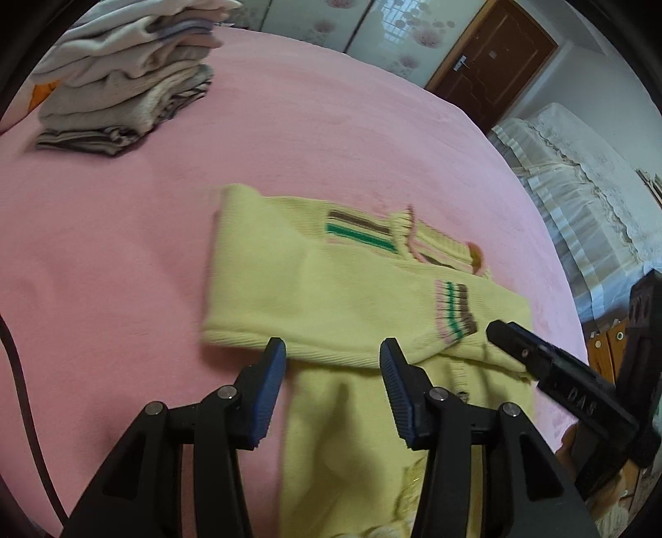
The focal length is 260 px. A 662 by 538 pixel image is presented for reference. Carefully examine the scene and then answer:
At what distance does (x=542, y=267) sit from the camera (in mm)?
414

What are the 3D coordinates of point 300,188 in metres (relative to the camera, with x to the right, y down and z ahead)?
(-0.030, -0.094, 0.247)

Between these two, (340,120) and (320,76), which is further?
(320,76)

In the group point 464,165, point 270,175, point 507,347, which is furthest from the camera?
point 464,165

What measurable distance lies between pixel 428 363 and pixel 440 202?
0.25m

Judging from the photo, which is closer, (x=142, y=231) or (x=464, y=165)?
(x=142, y=231)

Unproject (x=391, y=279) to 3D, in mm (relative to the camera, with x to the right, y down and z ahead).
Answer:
(48, -1, 196)

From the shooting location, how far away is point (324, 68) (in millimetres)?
587

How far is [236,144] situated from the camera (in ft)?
0.84

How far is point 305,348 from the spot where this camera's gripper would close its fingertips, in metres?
0.02

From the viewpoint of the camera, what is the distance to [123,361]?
115mm

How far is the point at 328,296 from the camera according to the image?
0.558 ft

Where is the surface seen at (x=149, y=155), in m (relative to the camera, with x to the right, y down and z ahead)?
(-0.202, -0.141, 0.208)

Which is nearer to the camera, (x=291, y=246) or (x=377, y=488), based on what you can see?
(x=377, y=488)

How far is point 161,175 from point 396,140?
1.269ft

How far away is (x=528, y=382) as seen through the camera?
22.3cm

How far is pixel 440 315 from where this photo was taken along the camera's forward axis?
0.645 ft

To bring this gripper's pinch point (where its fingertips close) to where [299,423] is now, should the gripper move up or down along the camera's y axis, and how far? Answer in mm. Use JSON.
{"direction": "down", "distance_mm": 51}

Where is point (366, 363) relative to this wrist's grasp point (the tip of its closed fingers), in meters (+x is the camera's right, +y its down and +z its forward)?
(0.023, 0.016, 0.021)

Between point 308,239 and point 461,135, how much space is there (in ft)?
2.73

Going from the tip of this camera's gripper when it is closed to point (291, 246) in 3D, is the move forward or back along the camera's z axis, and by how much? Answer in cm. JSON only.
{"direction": "forward", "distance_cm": 4.7}

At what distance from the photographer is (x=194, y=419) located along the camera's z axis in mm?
66

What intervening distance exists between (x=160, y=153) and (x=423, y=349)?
1.076ft

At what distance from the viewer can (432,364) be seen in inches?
7.38

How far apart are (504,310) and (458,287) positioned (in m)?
0.09

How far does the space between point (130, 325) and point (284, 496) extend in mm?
145

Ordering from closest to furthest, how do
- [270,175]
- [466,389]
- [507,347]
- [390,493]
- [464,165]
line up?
[390,493]
[507,347]
[466,389]
[270,175]
[464,165]
